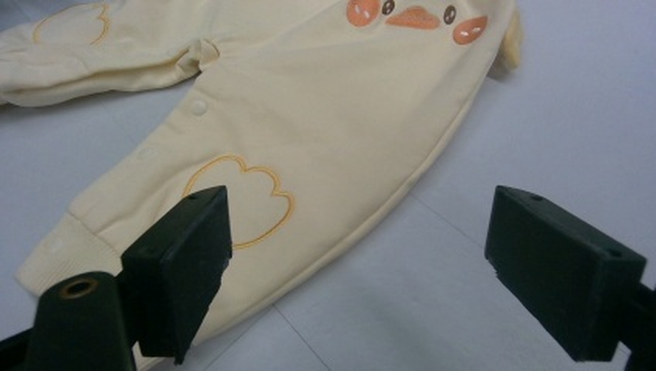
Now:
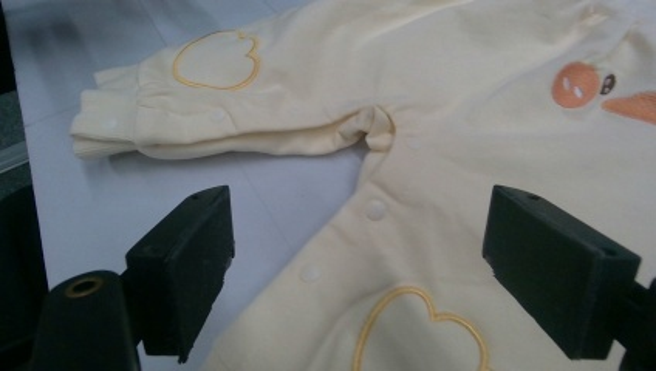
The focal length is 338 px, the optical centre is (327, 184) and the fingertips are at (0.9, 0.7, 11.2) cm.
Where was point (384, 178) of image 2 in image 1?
[203, 84]
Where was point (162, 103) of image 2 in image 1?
[19, 57]
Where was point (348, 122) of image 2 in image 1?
[184, 56]
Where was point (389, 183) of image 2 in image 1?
[207, 87]
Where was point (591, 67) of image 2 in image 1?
out of view
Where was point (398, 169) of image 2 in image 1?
[215, 77]
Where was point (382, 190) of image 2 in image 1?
[203, 93]
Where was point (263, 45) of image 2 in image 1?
[112, 8]
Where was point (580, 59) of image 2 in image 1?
out of view
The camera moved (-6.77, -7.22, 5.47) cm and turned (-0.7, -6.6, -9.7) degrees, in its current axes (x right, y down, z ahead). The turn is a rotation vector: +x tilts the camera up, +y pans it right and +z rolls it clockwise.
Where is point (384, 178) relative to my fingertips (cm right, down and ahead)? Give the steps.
Same point in image 1: (203, 84)
Lens distortion: small
Without the rotation = (203, 84) rotated by (0.7, 6.6, 9.7) degrees = (263, 67)
Disparity in x = 263 − 384 = -121 px
Pixels from centre = 263 − 327 = -64 px
Depth = (focal length × move right − pixels from centre × move ahead) ÷ disparity = (338 × (-6.77) − (-64) × 5.47) ÷ (-121) = (-2288.26 − (-350.08)) ÷ (-121) = -1938.18 ÷ (-121) = 16.0 cm
Right of the camera = (x − centre x) × depth ÷ focal length = (384 − 327) × 16.0 ÷ 338 = 2.7 cm
Down from the camera = (y − centre y) × depth ÷ focal length = (178 − 184) × 16.0 ÷ 338 = -0.3 cm
Offset = (right, down, depth) − fingertips = (2.7, -0.3, 16.0) − (0.9, 0.7, 11.2) = (1.8, -1.0, 4.8) cm
If I closed now, would that point be between the fingertips? no
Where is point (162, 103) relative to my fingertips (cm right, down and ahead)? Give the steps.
Same point in image 1: (19, 57)
Lens distortion: small
Without the rotation = (19, 57) rotated by (0.7, 6.6, 9.7) degrees = (105, 20)
Disparity in y = 20 − 103 = -83 px
Pixels from centre = 20 − 184 = -164 px
Depth = (focal length × move down − pixels from centre × move ahead) ÷ disparity = (338 × (-7.22) − (-164) × 5.47) ÷ (-83) = (-2440.36 − (-897.08)) ÷ (-83) = -1543.28 ÷ (-83) = 18.6 cm
Right of the camera = (x − centre x) × depth ÷ focal length = (162 − 327) × 18.6 ÷ 338 = -9.1 cm
Down from the camera = (y − centre y) × depth ÷ focal length = (103 − 184) × 18.6 ÷ 338 = -4.5 cm
Offset = (right, down, depth) − fingertips = (-9.1, -4.5, 18.6) − (0.9, 0.7, 11.2) = (-10.0, -5.2, 7.4) cm
If I closed now, would that point be between the fingertips? no
